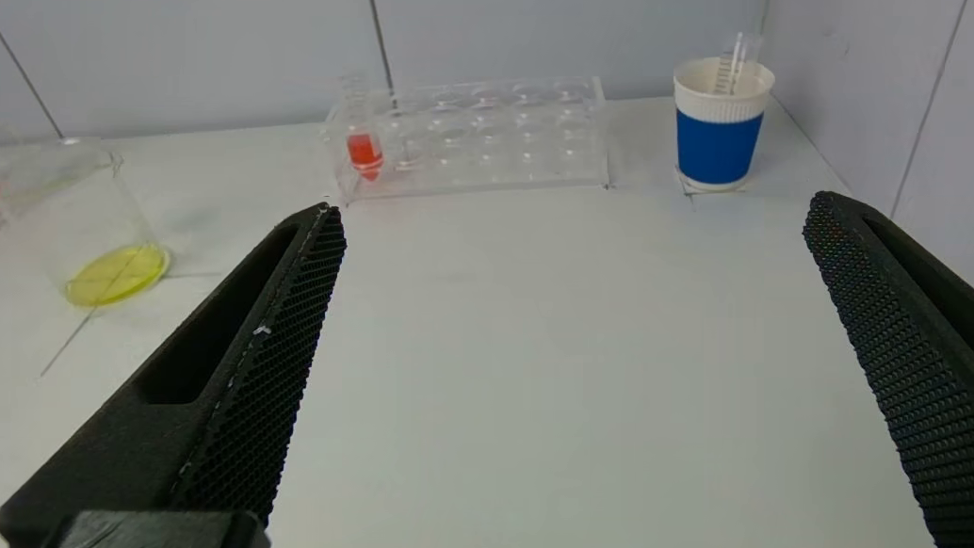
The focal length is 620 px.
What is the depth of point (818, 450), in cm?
32.0
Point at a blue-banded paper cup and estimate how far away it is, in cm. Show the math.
Location: (717, 118)
Opposite edges: (676, 124), (760, 124)
Size in pixels = 760 − 676 = 84 px
Real size ≈ 6.4 cm
Depth = focal length × real size ÷ size in pixels = 620 × 6.4 ÷ 84 = 47.2 cm
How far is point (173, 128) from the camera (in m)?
0.708
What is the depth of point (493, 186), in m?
0.543
